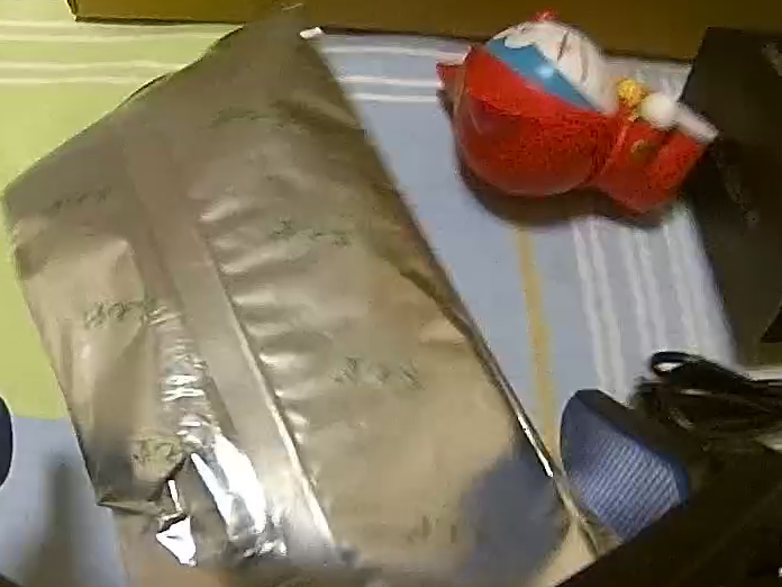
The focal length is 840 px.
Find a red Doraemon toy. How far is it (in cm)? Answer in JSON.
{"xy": [544, 118], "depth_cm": 18.8}
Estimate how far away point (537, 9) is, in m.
0.23
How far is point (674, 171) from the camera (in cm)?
20.1
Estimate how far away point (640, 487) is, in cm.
10.2
